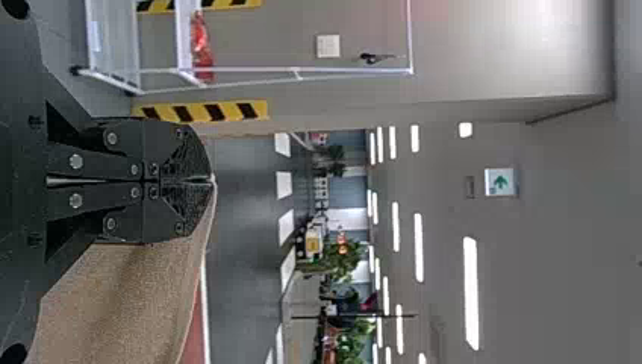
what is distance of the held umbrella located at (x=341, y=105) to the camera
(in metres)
I can't tell, because I don't see any held umbrella.

